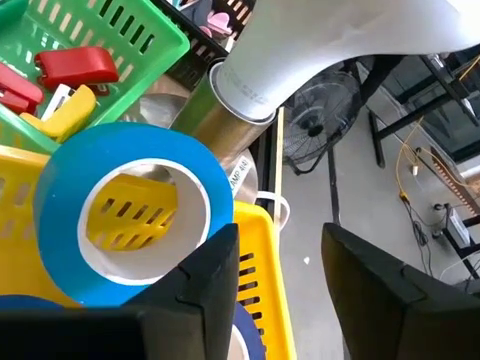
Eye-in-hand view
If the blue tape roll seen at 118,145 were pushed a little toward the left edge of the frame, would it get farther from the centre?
Yes.
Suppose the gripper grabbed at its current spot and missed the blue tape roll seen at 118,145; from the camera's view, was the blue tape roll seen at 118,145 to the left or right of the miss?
Left.
